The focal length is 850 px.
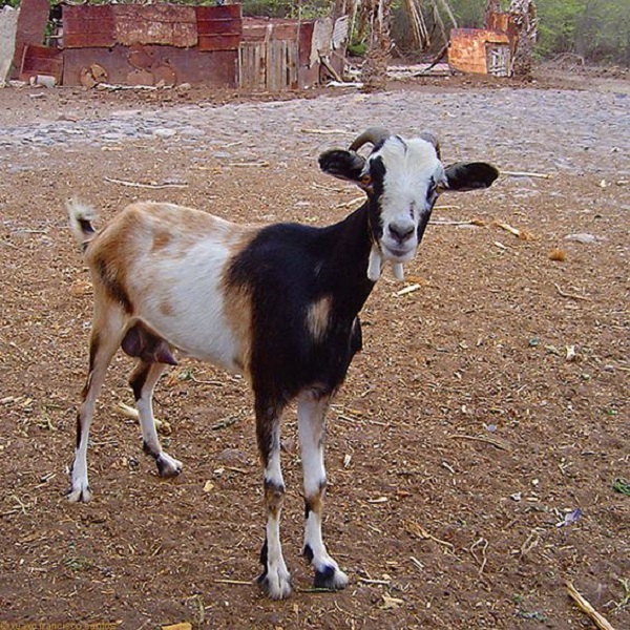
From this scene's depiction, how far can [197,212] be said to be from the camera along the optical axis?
12.8 feet

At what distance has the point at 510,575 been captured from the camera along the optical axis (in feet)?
11.4

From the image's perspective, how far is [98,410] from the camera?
463 cm

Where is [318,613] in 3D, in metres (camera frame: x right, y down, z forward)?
(0.01, 1.14, 3.22)

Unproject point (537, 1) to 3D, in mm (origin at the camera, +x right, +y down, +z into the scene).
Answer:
(7952, -11224, 30328)

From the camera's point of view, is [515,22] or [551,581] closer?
[551,581]

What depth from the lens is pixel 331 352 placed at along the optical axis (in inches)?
129

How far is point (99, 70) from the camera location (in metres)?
16.4

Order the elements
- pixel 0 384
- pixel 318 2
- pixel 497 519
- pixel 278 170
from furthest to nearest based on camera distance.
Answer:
pixel 318 2, pixel 278 170, pixel 0 384, pixel 497 519

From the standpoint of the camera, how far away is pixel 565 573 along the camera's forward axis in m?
3.50

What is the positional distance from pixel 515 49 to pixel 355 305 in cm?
1921

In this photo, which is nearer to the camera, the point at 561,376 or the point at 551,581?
the point at 551,581

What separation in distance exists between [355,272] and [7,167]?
7.24 meters

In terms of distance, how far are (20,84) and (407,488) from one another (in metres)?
14.7

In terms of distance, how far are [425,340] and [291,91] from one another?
12277 millimetres

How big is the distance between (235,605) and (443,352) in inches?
100

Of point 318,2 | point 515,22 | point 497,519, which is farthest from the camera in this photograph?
point 318,2

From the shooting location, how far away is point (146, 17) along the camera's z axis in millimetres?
15961

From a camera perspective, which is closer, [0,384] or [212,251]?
[212,251]

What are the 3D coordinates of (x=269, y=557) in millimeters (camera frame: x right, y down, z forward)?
(-179, 949, 3322)

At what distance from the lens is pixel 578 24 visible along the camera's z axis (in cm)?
2977

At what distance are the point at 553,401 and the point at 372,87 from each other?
13.6 metres

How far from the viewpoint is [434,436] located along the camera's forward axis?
4.50 m
